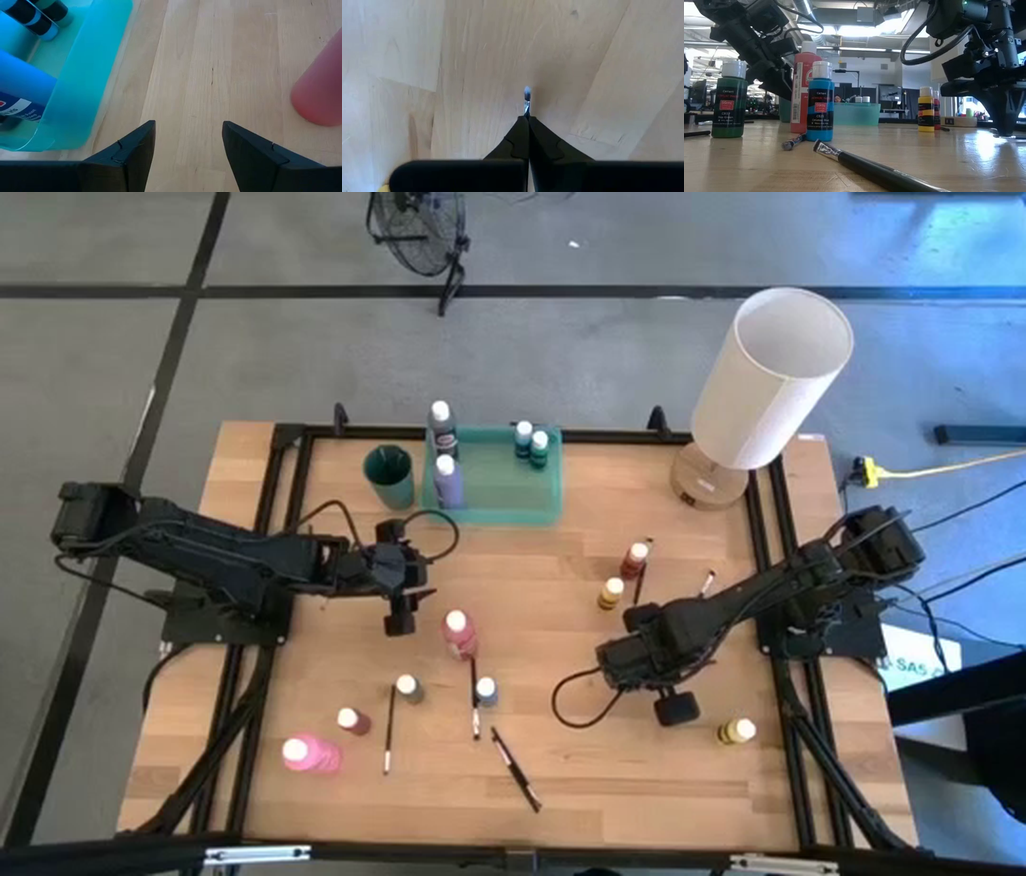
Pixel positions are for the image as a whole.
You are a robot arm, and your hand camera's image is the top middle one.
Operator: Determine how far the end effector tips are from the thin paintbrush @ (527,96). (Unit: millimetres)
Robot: It's 18 millimetres.
